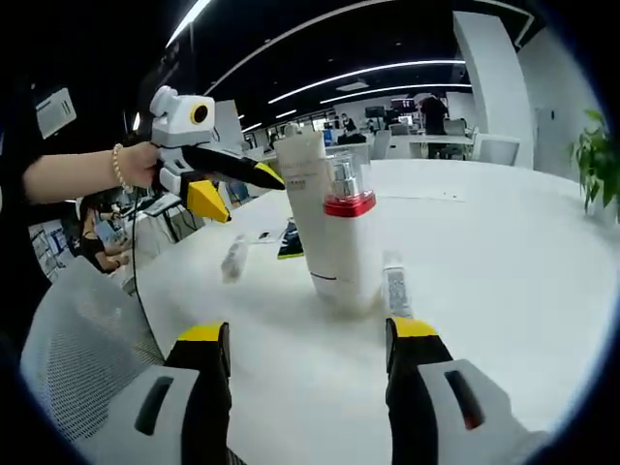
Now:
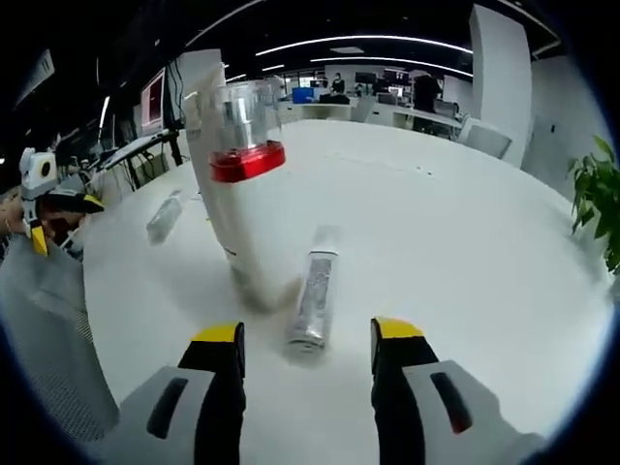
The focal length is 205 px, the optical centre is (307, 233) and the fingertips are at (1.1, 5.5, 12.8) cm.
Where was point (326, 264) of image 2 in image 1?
[400, 276]
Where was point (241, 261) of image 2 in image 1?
[337, 284]
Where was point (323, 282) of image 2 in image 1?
[401, 288]
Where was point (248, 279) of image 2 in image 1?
[337, 300]
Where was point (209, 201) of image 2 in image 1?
[311, 237]
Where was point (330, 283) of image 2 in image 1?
[407, 288]
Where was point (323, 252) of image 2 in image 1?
[394, 268]
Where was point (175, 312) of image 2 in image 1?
[269, 334]
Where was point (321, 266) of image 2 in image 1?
[396, 278]
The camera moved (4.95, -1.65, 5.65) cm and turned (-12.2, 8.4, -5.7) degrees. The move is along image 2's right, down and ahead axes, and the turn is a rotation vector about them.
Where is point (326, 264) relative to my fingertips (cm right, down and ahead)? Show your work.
Same point in image 1: (400, 276)
Lens distortion: too large to triangulate
Depth by eye ≈ 16.8 cm
Right of the camera = (x - centre x) × depth / focal length = (326 - 307) × 16.8 / 205 = 1.6 cm
Down from the camera = (y - centre y) × depth / focal length = (264 - 233) × 16.8 / 205 = 2.5 cm
Offset = (right, down, depth) - fingertips = (1.6, 2.5, 16.8) - (1.1, 5.5, 12.8) = (0.5, -3.0, 4.0) cm
Is that point where the fingertips would close? no
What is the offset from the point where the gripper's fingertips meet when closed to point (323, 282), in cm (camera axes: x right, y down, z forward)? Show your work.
Same point in image 1: (401, 288)
Lens distortion: too large to triangulate
Depth by eye ≈ 15.4 cm
Right of the camera = (x - centre x) × depth / focal length = (323 - 307) × 15.4 / 205 = 1.2 cm
Down from the camera = (y - centre y) × depth / focal length = (282 - 233) × 15.4 / 205 = 3.7 cm
Offset = (right, down, depth) - fingertips = (1.2, 3.7, 15.4) - (1.1, 5.5, 12.8) = (0.1, -1.8, 2.6) cm
Is that point where the fingertips would close? no
